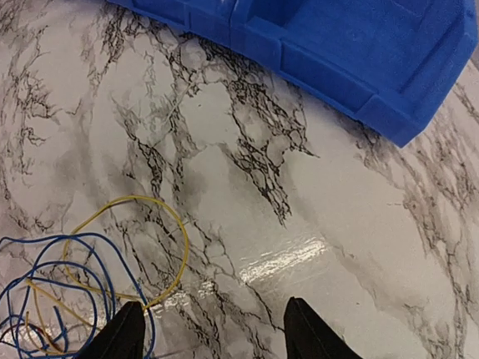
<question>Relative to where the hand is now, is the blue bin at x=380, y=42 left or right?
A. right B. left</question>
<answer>A</answer>
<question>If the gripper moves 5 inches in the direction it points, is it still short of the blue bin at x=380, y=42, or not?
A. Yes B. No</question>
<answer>A</answer>
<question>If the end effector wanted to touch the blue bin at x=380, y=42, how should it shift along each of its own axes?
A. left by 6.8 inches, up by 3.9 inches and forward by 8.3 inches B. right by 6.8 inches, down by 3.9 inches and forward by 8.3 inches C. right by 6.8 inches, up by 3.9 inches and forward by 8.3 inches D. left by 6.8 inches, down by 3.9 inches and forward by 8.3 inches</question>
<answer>C</answer>
